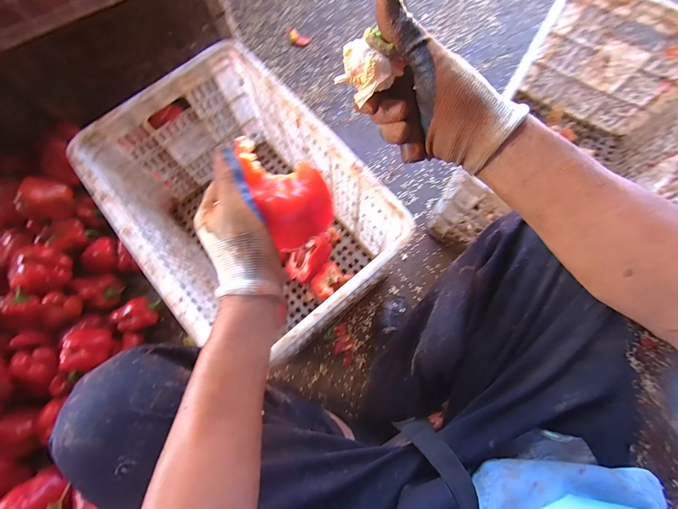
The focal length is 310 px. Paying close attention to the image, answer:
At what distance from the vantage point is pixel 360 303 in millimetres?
715

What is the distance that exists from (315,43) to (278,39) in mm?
110

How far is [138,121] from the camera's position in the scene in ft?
1.853

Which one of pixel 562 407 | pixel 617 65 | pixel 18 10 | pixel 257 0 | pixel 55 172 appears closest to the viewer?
pixel 562 407

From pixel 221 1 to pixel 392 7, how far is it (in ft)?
2.168

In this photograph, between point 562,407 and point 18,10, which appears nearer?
point 562,407

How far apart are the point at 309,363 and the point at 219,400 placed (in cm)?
45.9

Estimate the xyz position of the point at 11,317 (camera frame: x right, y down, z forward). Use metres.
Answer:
(-0.656, 0.126, 0.623)

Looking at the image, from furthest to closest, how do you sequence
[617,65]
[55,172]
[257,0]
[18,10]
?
1. [257,0]
2. [55,172]
3. [617,65]
4. [18,10]

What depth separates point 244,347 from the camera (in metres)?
0.257

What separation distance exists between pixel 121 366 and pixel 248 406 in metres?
0.122

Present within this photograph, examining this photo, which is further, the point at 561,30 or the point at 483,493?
the point at 561,30

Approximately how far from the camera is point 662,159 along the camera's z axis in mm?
565

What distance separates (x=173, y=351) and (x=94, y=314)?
517 millimetres

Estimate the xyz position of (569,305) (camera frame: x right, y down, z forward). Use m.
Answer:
(0.233, 0.051, 0.315)

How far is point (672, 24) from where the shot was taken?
20.45 inches

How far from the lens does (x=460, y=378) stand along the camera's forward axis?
0.426 m

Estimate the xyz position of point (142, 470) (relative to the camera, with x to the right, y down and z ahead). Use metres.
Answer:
(-0.161, 0.177, 0.255)

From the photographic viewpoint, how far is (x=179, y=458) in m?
0.224

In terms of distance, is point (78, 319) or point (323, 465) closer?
point (323, 465)

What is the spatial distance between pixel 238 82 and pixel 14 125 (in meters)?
0.515

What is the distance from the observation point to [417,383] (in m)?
0.497

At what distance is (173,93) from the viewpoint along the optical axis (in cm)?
56.5
